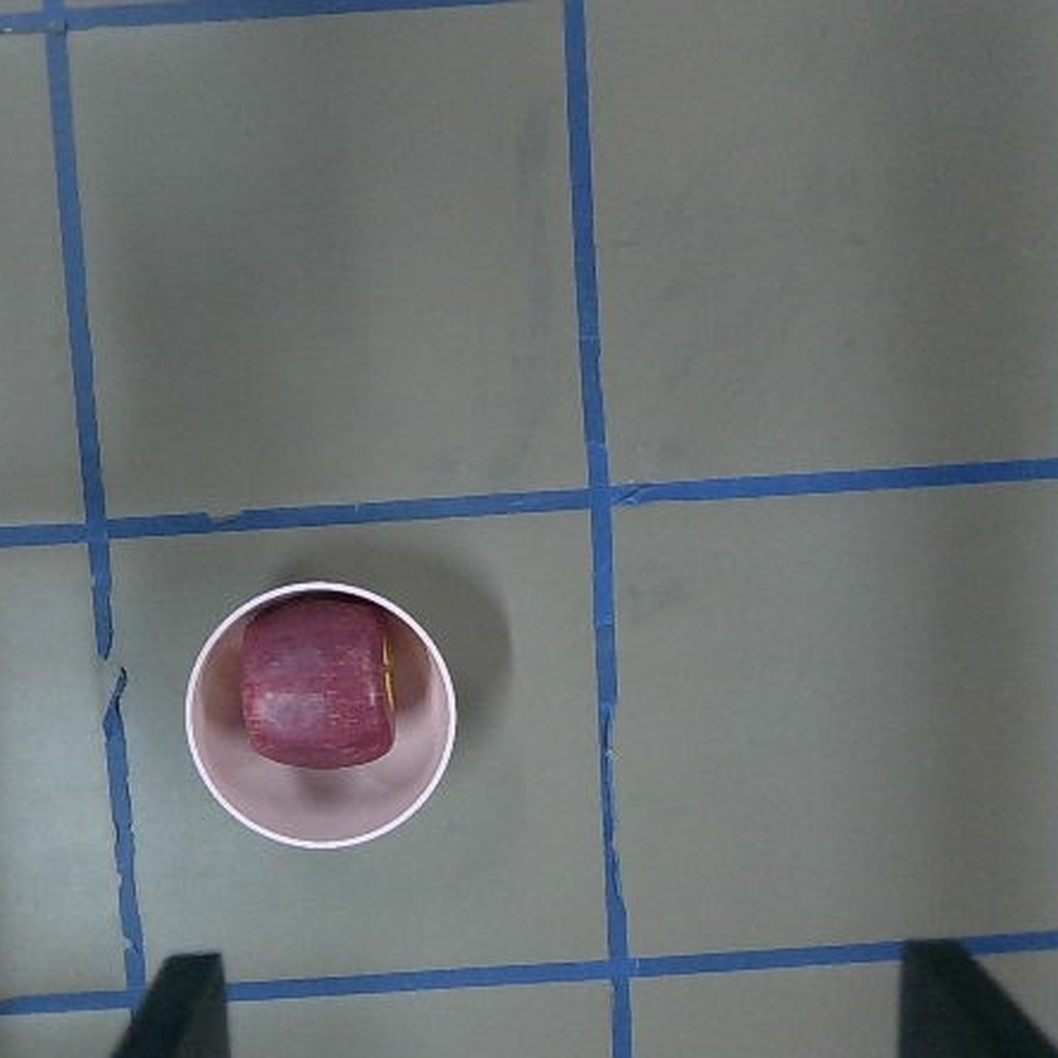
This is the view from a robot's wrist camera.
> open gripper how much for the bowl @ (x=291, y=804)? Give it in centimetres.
Just about 11.9 centimetres.
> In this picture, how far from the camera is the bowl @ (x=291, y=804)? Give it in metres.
The bowl @ (x=291, y=804) sits about 0.514 metres away.
